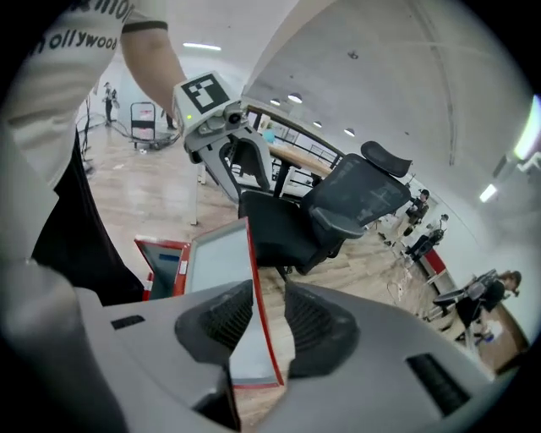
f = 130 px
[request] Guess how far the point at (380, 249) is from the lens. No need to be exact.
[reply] 2075 millimetres.
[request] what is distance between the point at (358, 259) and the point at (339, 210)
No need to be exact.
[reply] 1356 millimetres.
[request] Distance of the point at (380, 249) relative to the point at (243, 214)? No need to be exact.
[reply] 2857 millimetres.
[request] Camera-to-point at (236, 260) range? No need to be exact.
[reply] 299 millimetres.
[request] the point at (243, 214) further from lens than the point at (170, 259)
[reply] Yes.
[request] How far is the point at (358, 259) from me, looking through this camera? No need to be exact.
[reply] 1553 millimetres.
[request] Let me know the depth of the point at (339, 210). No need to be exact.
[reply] 700 millimetres.
